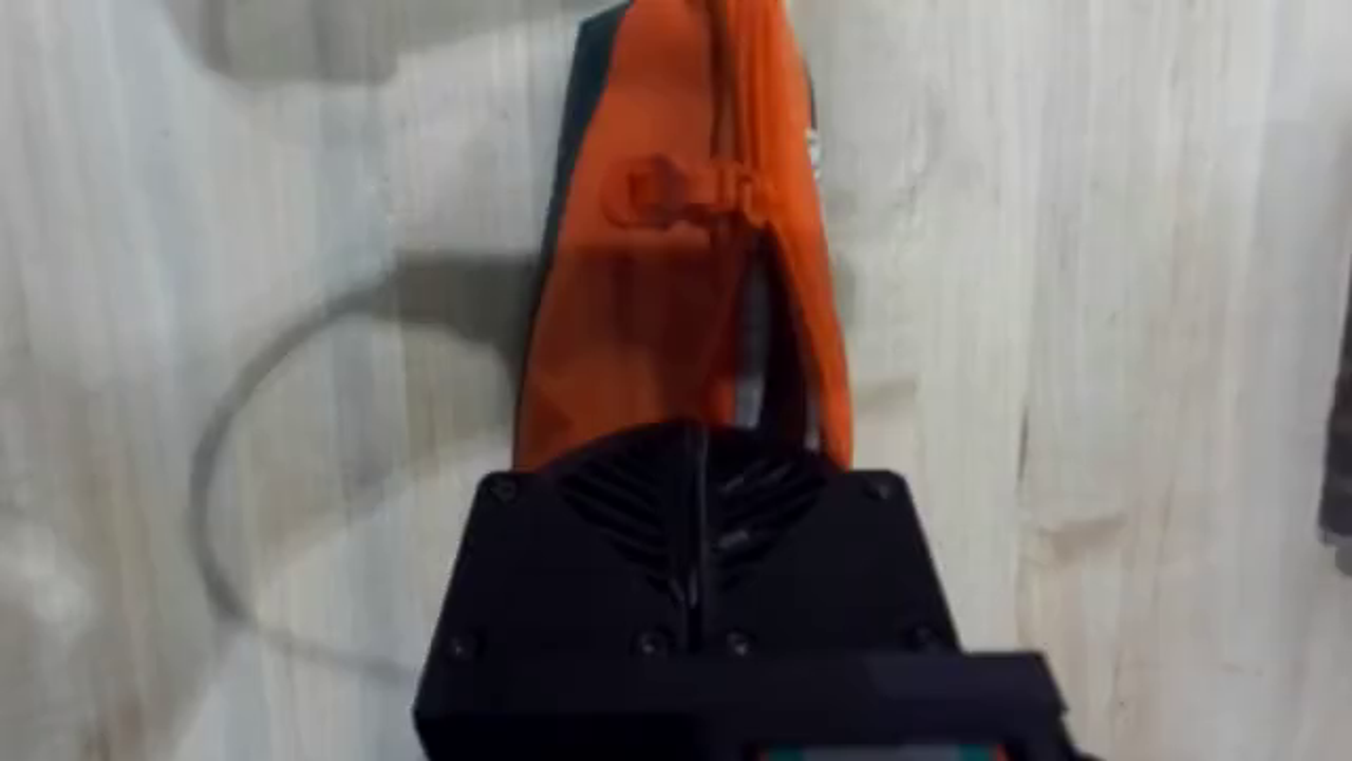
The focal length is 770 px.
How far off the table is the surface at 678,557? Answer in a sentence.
Relative to the table, the height of the surface at 678,557 is 6.0 in.

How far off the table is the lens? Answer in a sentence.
The camera is 10.6 in above the table.

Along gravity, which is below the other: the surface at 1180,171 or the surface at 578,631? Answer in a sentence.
Of the surface at 1180,171 and the surface at 578,631, the surface at 1180,171 is lower.

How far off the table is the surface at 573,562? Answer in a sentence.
Measured up from the table, the surface at 573,562 is at 6.2 in.

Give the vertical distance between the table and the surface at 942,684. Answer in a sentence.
Relative to the table, the height of the surface at 942,684 is 7.6 in.

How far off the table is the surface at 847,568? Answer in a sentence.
Relative to the table, the height of the surface at 847,568 is 6.5 in.

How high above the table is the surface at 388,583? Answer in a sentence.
The surface at 388,583 is 0.0 in above the table.

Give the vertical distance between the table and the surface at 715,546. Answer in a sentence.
The surface at 715,546 is 6.1 in above the table.

